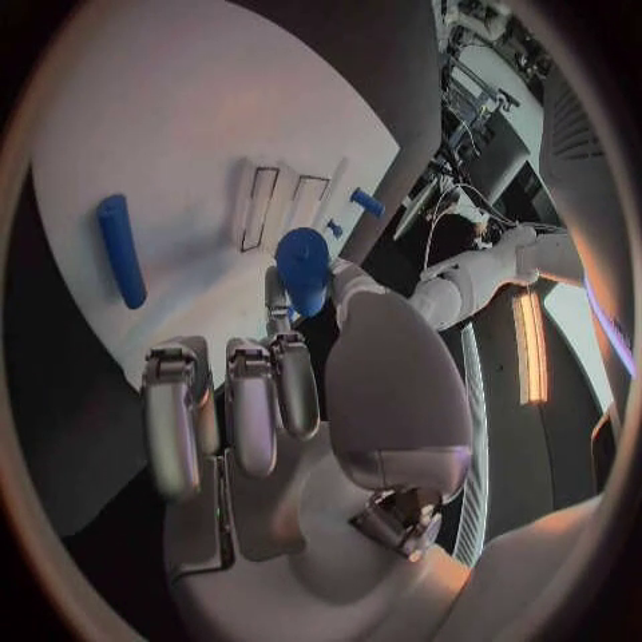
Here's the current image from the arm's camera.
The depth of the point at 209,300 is 0.15 m.
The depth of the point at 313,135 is 0.11 m.
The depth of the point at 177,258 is 0.09 m.
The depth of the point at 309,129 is 0.11 m.
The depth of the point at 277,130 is 0.09 m.
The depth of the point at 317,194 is 0.14 m.
